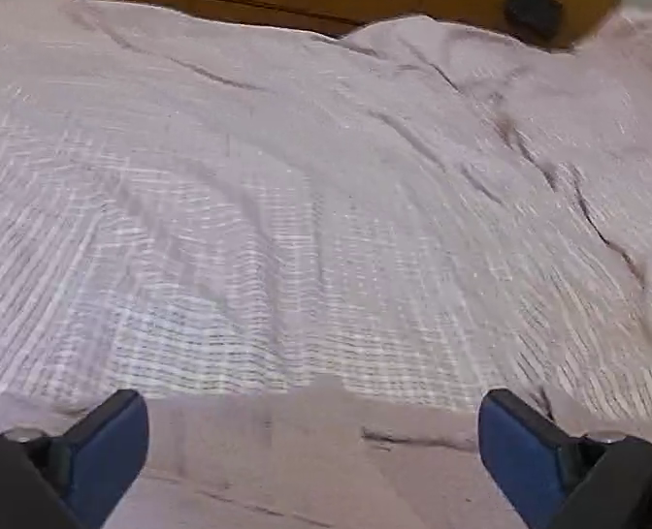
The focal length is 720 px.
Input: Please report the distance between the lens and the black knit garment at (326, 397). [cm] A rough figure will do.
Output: no black knit garment visible
